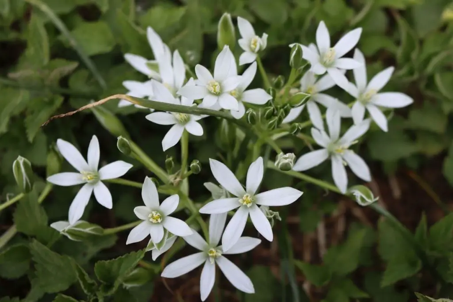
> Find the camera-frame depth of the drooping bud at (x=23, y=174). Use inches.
10.1 inches.
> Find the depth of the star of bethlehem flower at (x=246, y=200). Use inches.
9.2 inches.
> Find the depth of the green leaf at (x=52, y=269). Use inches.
10.2 inches.
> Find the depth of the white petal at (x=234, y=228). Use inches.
9.1 inches.
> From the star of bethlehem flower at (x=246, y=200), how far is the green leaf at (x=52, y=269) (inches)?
3.5 inches.
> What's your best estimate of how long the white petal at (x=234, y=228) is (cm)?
1.8 centimetres.
